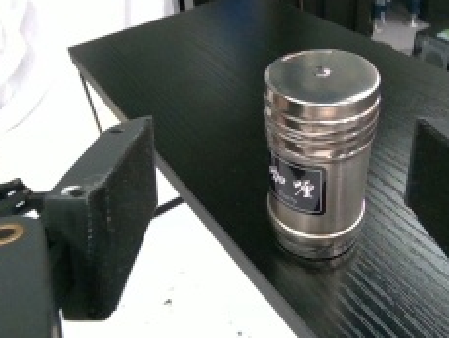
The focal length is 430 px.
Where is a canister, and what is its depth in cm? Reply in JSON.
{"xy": [321, 124], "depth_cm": 13.9}
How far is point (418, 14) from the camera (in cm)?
245.2
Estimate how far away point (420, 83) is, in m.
0.287
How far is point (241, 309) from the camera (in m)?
0.395
